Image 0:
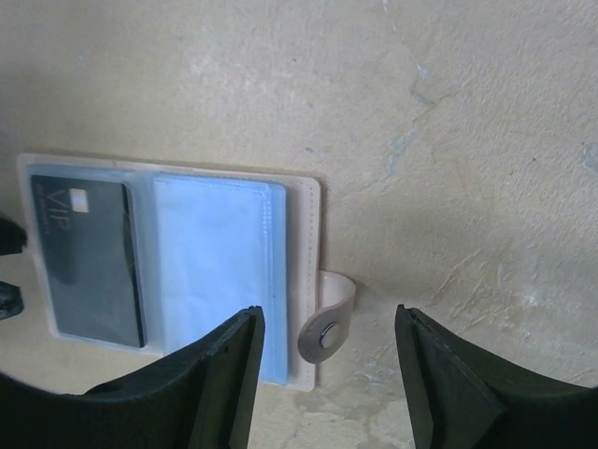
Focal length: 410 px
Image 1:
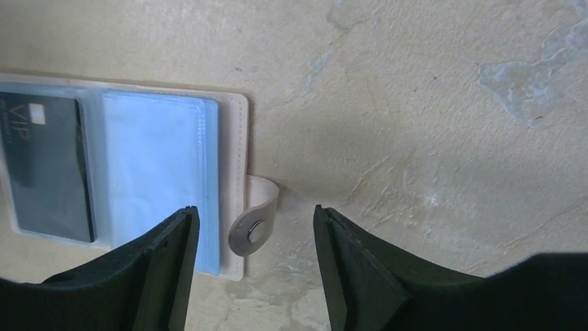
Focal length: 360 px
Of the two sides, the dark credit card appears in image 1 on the left.
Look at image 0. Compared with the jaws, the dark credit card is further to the left in the image.
